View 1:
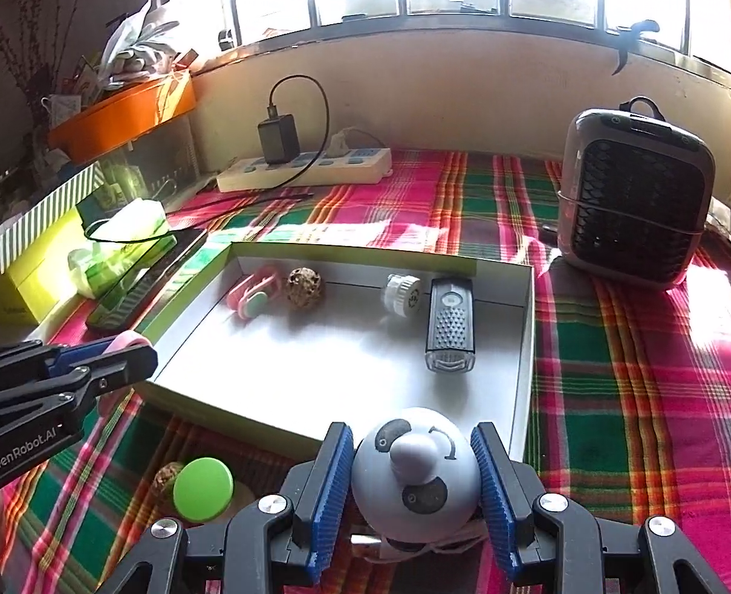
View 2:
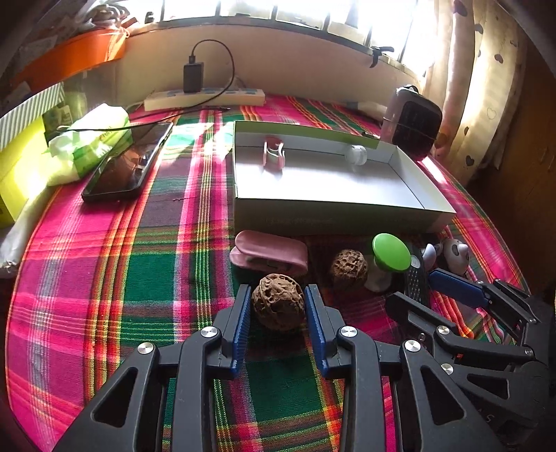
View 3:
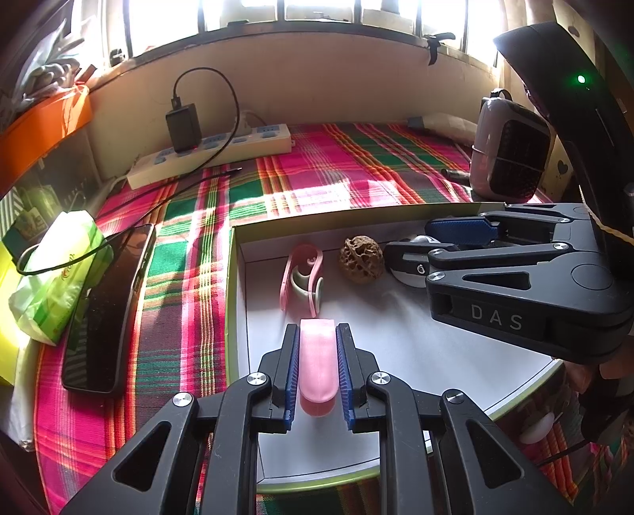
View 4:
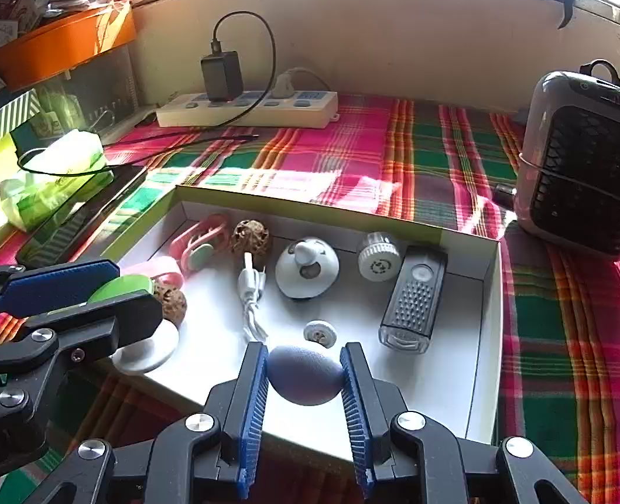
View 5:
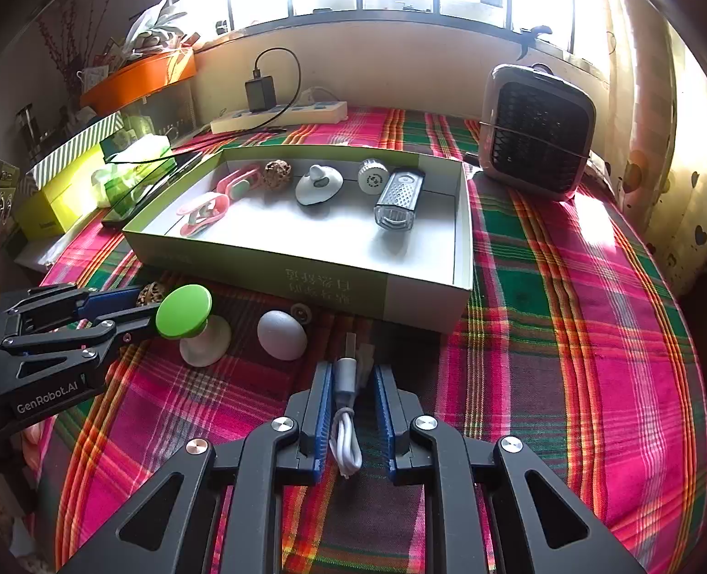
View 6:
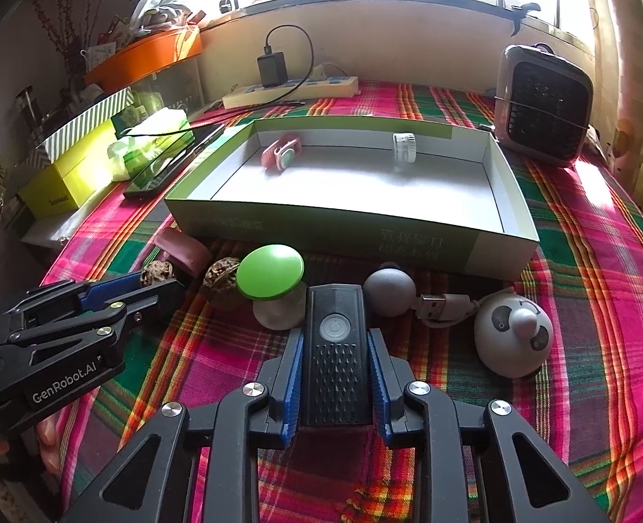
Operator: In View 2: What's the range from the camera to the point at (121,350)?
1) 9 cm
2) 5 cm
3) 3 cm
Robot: 1)
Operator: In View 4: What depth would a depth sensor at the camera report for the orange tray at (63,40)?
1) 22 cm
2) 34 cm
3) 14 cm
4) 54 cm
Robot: 2)
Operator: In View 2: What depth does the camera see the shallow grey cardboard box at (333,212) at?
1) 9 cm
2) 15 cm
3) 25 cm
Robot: 2)
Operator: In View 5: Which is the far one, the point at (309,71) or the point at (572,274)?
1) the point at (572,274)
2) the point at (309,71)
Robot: 2)
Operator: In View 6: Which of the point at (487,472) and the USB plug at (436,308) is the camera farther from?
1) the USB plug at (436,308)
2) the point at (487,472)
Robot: 1)
